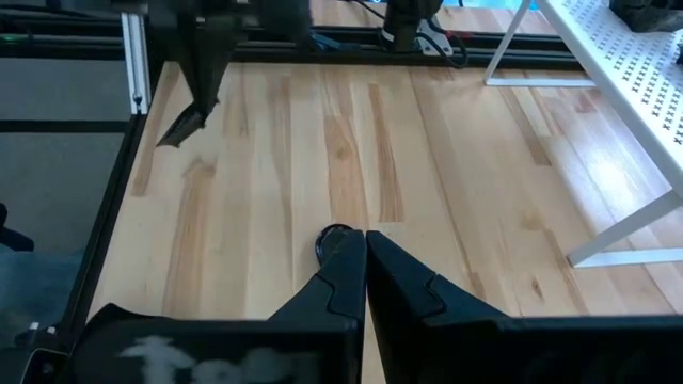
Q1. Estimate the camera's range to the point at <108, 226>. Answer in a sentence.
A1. The point at <108, 226> sits about 36.1 cm away.

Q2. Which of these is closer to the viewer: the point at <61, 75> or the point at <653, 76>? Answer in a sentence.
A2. I'd say the point at <653, 76>.

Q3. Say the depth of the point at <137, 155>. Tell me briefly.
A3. Roughly 41.5 cm.

